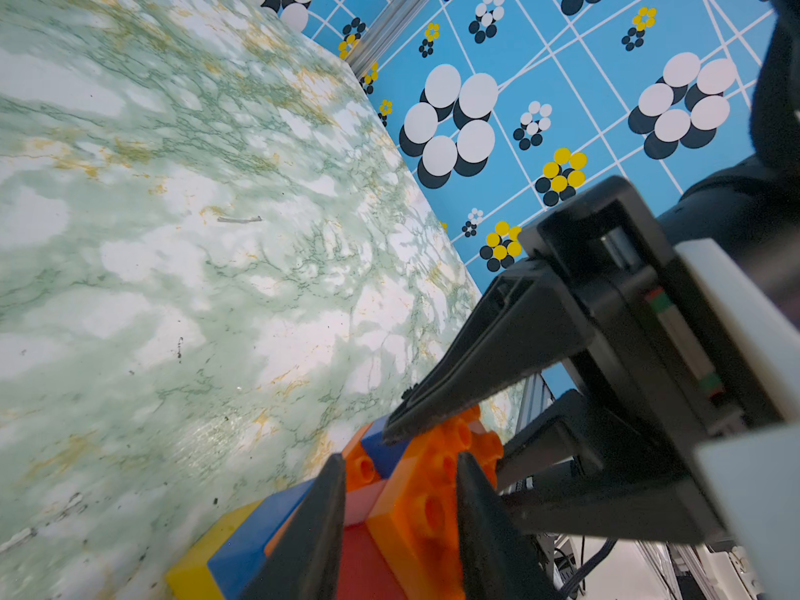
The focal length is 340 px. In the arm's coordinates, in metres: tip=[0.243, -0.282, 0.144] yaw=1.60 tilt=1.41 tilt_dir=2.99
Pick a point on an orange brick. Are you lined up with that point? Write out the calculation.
Orange brick: pixel (428, 515)
Spot straight below the gripper: (259, 526)
Error right in the image ≈ 0.009 m
Error up in the image ≈ -0.009 m, after correcting for the viewing angle (in raw pixels, the point is above the landing spot)
Image right, in the arm's axes = (cos(yaw), sin(yaw)) = (cos(1.60), sin(1.60)) = (-0.029, 1.000)
Image up, in the arm's axes = (-sin(yaw), cos(yaw)) = (-1.000, -0.029)
Move = error right * image right + error up * image up = 0.009 * (-0.029, 1.000) + (-0.009) * (-1.000, -0.029) = (0.009, 0.009) m
Goal = tip + move = (0.243, -0.282) + (0.009, 0.009) = (0.252, -0.273) m
Length of the move = sqrt(0.009^2 + 0.009^2) = 0.013 m
Lined up (within 0.02 m)? 0.013 < 0.02, so yes
